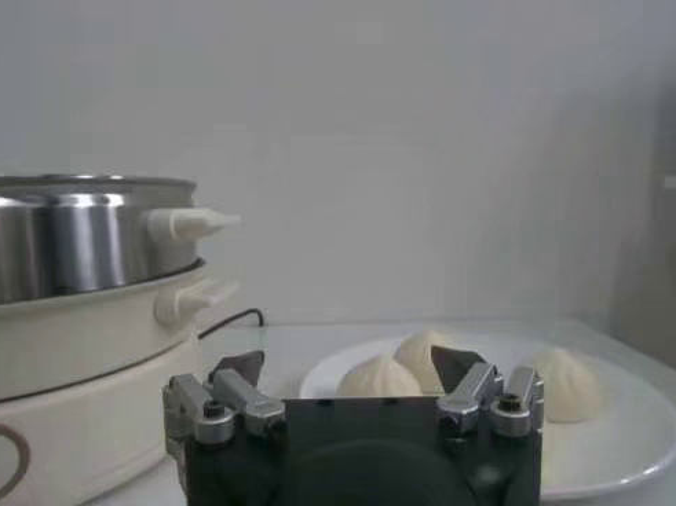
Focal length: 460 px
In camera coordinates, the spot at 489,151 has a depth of 731 mm.
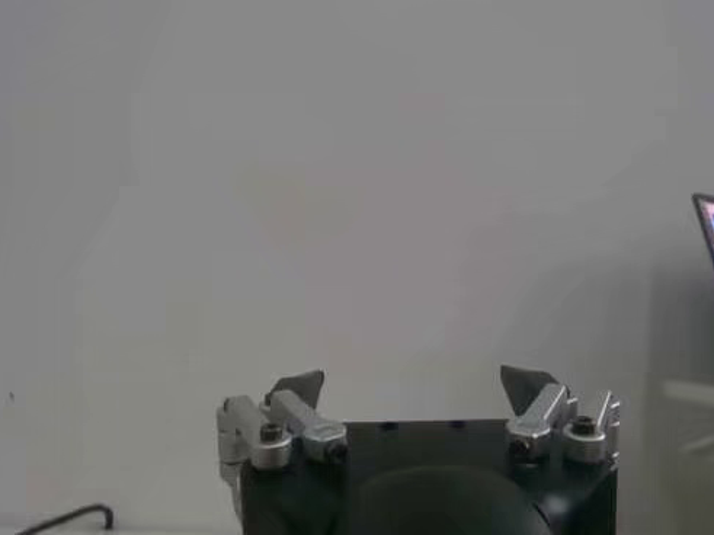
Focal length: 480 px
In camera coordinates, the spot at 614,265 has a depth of 633 mm.
